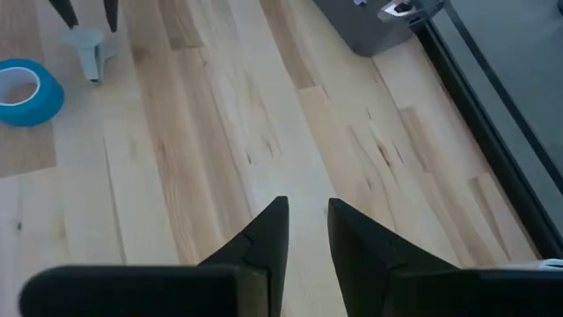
### How far must the jaws travel forward to reach the level of the roll (millimetres)?
About 169 mm

### How far must I translate sideways so my jaws align with the roll (millimetres)?
249 mm left

